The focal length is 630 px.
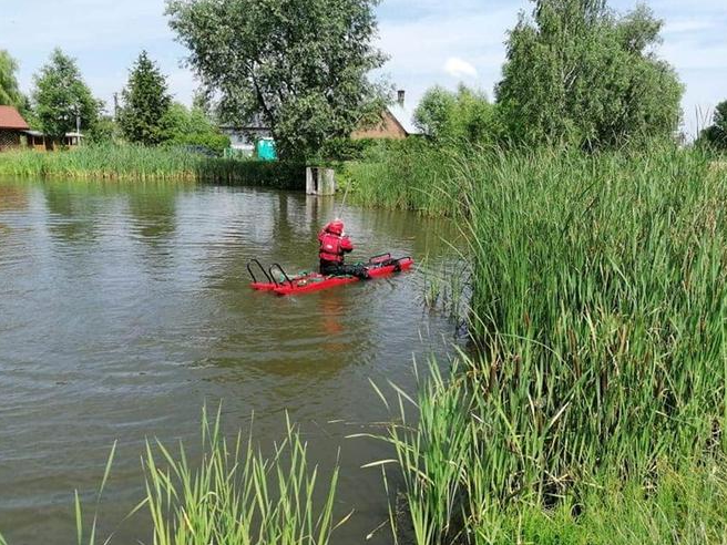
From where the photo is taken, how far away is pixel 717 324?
146 inches

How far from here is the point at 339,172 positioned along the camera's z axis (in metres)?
31.0

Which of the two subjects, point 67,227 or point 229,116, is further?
point 229,116

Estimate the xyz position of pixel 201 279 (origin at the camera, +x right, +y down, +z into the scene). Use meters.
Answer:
(-2.92, 0.13, 11.24)

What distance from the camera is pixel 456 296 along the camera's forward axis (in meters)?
9.05

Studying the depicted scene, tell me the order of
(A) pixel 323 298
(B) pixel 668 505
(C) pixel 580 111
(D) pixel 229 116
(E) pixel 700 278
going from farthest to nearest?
1. (D) pixel 229 116
2. (C) pixel 580 111
3. (A) pixel 323 298
4. (E) pixel 700 278
5. (B) pixel 668 505

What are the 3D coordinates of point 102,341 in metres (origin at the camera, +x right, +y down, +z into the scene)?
(-3.24, 0.86, 7.76)

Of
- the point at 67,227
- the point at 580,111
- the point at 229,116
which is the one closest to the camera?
the point at 67,227

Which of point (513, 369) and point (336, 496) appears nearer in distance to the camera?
point (513, 369)

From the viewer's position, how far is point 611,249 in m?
4.35

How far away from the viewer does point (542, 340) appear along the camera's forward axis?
465 centimetres

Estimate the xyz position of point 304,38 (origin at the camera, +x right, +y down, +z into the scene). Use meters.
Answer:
(-2.92, -11.54, 30.82)

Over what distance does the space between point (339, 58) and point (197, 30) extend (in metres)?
7.27

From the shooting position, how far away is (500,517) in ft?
11.3

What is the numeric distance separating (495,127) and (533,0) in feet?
29.3

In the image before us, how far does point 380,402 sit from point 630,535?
331 cm

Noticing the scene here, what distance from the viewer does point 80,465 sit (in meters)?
4.86

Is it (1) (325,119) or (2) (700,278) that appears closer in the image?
(2) (700,278)

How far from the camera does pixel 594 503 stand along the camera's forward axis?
3.45 metres

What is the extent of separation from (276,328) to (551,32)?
25.3 m

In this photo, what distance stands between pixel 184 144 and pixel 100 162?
11.8 metres

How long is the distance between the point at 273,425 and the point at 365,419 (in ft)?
2.79

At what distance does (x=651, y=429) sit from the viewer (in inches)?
143
